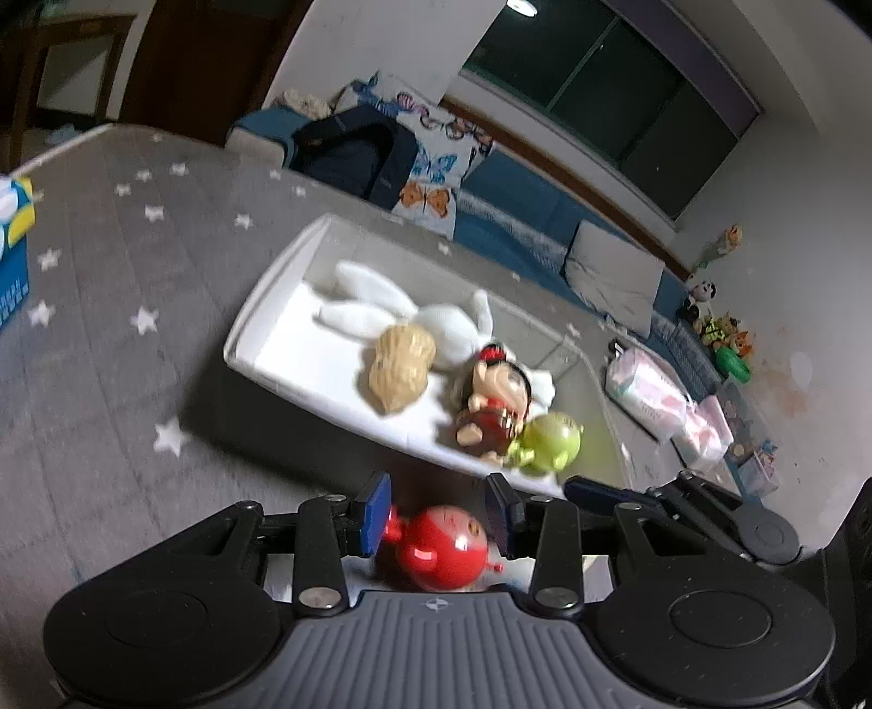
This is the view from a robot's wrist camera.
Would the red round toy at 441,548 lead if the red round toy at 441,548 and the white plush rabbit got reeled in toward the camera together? yes
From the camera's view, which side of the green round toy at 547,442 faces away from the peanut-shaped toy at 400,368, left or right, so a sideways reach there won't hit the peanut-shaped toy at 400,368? right
